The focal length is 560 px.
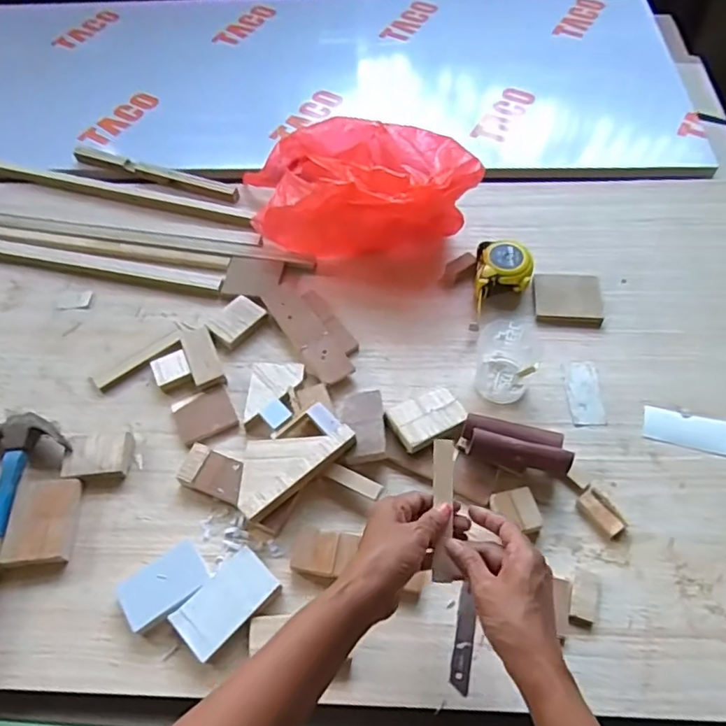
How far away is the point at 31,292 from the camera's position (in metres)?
0.751

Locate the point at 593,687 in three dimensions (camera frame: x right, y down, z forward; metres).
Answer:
(0.201, 0.283, 0.486)

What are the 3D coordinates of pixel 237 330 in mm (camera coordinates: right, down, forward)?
(-155, -40, 686)

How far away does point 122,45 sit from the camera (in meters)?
1.146

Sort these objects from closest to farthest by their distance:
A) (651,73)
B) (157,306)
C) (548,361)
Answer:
(548,361)
(157,306)
(651,73)

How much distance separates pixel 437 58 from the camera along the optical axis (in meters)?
1.946

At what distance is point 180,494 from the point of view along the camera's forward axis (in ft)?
1.932

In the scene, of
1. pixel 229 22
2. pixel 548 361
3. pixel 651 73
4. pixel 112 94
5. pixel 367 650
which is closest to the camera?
pixel 367 650

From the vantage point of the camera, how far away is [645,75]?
204.1 cm

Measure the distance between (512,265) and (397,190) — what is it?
0.557 feet

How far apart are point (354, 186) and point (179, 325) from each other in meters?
0.280

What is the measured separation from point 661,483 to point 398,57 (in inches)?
71.16

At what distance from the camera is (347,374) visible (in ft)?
2.130

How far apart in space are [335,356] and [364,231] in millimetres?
182

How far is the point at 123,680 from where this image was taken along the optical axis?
0.500 meters

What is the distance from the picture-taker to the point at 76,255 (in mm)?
772

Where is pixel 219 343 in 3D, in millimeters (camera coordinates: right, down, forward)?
(-177, -24, 689)

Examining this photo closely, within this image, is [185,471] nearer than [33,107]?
Yes

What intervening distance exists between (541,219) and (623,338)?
0.211m

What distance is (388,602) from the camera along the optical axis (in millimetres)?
401

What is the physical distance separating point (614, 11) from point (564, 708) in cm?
212.2

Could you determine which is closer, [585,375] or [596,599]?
[596,599]

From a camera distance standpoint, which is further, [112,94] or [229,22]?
[112,94]
